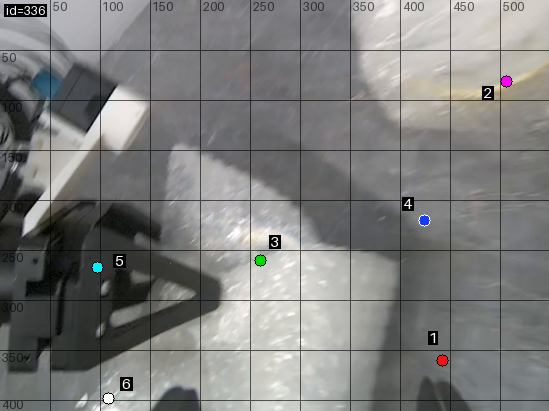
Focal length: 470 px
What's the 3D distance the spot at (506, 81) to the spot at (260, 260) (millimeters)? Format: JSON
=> {"result_mm": 165}
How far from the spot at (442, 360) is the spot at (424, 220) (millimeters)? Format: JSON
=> {"result_mm": 77}
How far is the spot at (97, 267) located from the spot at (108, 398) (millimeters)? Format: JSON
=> {"result_mm": 80}
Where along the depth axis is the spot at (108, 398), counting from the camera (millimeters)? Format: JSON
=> {"result_mm": 287}
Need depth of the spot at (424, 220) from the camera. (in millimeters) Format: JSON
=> {"result_mm": 294}
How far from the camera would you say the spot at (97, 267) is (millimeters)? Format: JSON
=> {"result_mm": 250}
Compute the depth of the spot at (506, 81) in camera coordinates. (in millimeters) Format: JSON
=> {"result_mm": 240}
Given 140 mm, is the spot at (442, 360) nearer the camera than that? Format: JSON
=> {"result": false}
